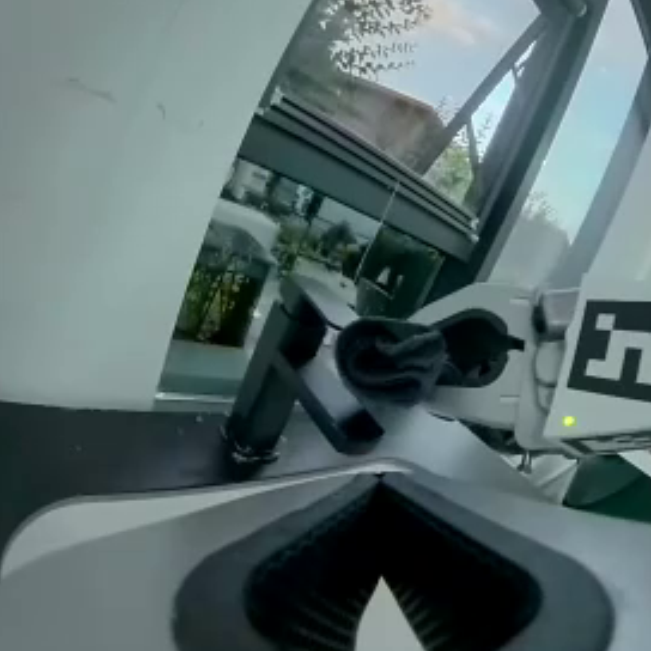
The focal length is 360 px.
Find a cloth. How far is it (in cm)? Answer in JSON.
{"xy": [388, 360], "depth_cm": 20.9}
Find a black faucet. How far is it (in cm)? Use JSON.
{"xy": [288, 376], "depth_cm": 29.0}
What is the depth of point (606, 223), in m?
1.533
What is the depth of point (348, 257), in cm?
92.6
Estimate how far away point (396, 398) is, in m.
0.213
